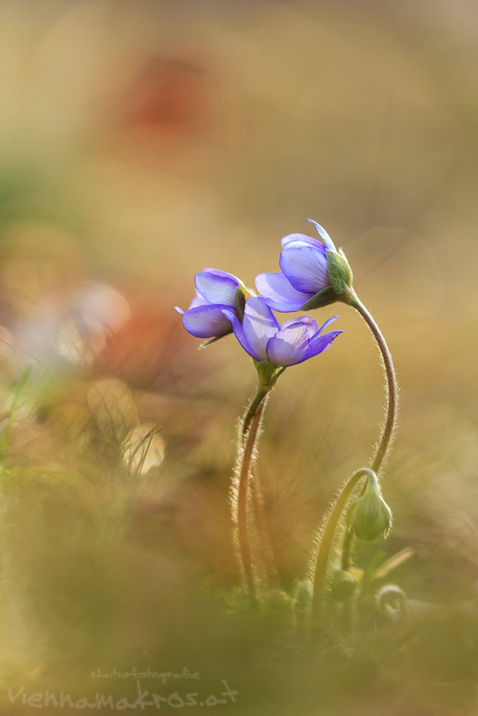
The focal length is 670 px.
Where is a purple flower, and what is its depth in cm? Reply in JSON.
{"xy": [278, 336], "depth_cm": 13.2}
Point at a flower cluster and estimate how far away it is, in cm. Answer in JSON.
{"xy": [277, 294], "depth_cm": 14.5}
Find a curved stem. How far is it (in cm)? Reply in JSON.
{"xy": [243, 500], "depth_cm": 14.0}
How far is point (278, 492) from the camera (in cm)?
18.5
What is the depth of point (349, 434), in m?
0.205
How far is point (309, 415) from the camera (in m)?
0.210
